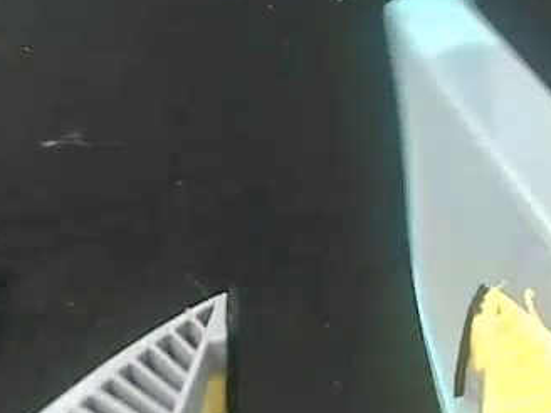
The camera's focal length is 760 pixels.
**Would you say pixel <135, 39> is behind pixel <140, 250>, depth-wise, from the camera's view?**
Yes

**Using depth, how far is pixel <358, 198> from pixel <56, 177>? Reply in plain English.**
About 16.9 centimetres apart.

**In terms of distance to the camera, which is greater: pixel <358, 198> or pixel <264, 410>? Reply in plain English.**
It's pixel <358, 198>.

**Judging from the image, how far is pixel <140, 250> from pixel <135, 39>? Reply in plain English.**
That's roughly 19.8 centimetres.

